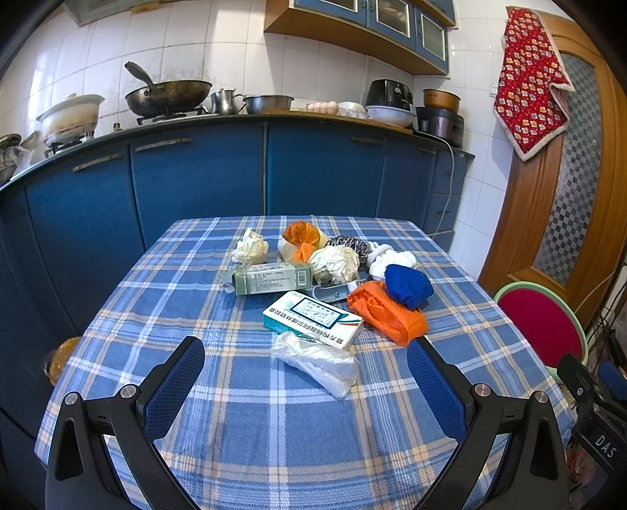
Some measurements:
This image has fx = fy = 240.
Query: Judge whether the green box at <270, 278> lies more than 20 inches away from the camera.
Result: nope
Query: What's the depth of the spot at <219, 141> in this frame? A rough figure will do. Tell me briefly.
Result: The spot at <219, 141> sits about 22 inches away.
Query: What's the range from the camera to the blue cloth at <407, 285>? A rough figure will do. Tell me briefly.
Result: It's about 10 inches away.
Query: Distance from the spot at <425, 148> to the green box at <270, 278>? A rough figure will do. Tell me briefly.
Result: About 40 inches, straight-line.
Query: Work out how far the orange bag at <301, 237> is from the camera's viewpoint. A rough figure will do. Tell me briefly.
Result: About 14 inches from the camera.
Query: If you measured straight from the spot at <191, 355> to the orange bag at <301, 237> with a ruler, what would you get? A rough figure will do. Tell me briefly.
Result: About 11 inches, straight-line.
Query: Which would the camera see as farther away: the spot at <357, 288> or the white-and-teal carton at <311, 319>? Tell me briefly.
Result: That would be the spot at <357, 288>.
